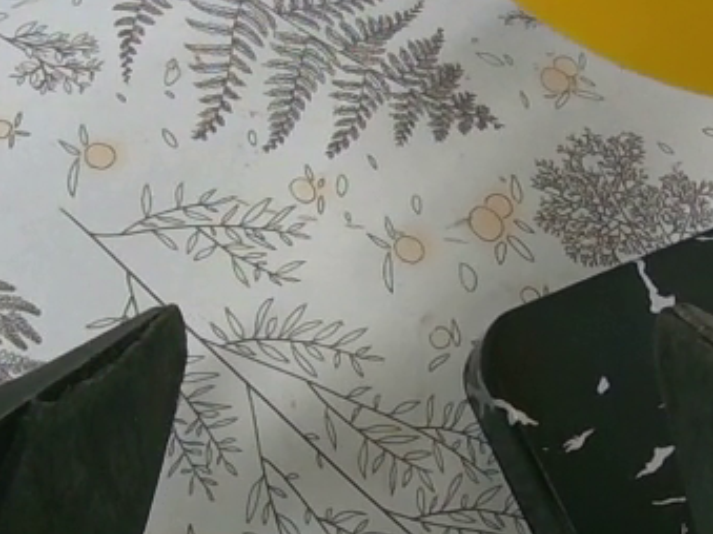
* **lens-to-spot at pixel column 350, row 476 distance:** 20 cm.
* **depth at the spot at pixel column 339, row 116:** 24 cm.
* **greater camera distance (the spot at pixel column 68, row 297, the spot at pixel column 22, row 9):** The spot at pixel column 22, row 9.
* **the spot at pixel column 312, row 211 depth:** 23 cm.
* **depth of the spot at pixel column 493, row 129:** 25 cm.
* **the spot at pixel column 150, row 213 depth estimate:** 22 cm.
